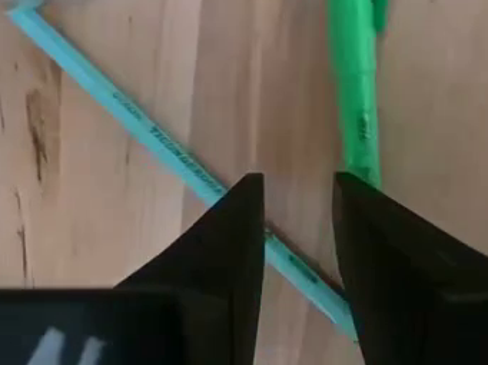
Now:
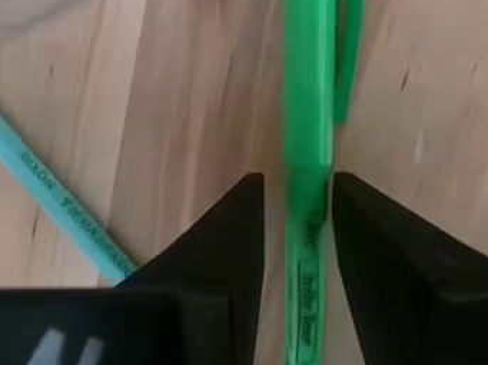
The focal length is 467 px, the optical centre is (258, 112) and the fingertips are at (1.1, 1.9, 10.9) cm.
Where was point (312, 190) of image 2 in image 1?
[361, 91]
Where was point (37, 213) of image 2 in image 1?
[129, 142]
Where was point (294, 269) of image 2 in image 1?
[351, 165]
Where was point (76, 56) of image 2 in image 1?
[151, 7]
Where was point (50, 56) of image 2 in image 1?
[128, 9]
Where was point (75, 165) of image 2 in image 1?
[157, 99]
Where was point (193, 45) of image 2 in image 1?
out of view
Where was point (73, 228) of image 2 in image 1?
[161, 149]
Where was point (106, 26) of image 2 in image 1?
out of view
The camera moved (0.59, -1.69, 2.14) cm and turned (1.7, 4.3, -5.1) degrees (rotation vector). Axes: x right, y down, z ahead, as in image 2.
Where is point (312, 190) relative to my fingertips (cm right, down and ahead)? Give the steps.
Same point in image 1: (361, 91)
Lens distortion: small
Corrected for the turn = (361, 91) rotated by (-1.7, -4.3, 5.1) degrees = (326, 113)
Disparity in y = 113 − 190 = -77 px
Pixels from centre = 113 − 112 = 1 px
Depth = (focal length × move down − pixels from centre × move ahead) / disparity = (467 × (-1.69) − 1 × 2.14) / (-77) = (-789.23 − 2.14) / (-77) = -791.37 / (-77) = 10.3 cm
Right of the camera = (x − centre x) × depth / focal length = (312 − 258) × 10.3 / 467 = 1.2 cm
Down from the camera = (y − centre y) × depth / focal length = (190 − 112) × 10.3 / 467 = 1.7 cm
From the fingertips = (right, down, depth) − fingertips = (1.2, 1.7, 10.3) − (1.1, 1.9, 10.9) = (0.1, -0.2, -0.6) cm
Between the fingers? yes
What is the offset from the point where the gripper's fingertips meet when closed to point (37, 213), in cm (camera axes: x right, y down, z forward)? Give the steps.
Same point in image 1: (129, 142)
Lens distortion: small
Corrected for the turn = (129, 142) rotated by (-1.7, -4.3, 5.1) degrees = (87, 143)
Disparity in y = 143 − 213 = -70 px
Pixels from centre = 143 − 112 = 31 px
Depth = (focal length × move down − pixels from centre × move ahead) / disparity = (467 × (-1.69) − 31 × 2.14) / (-70) = (-789.23 − 66.34) / (-70) = -855.57 / (-70) = 12.2 cm
Right of the camera = (x − centre x) × depth / focal length = (37 − 258) × 12.2 / 467 = -5.8 cm
Down from the camera = (y − centre y) × depth / focal length = (213 − 112) × 12.2 / 467 = 2.6 cm
From the fingertips = (right, down, depth) − fingertips = (-5.8, 2.6, 12.2) − (1.1, 1.9, 10.9) = (-6.9, 0.7, 1.3) cm
Between the fingers? no
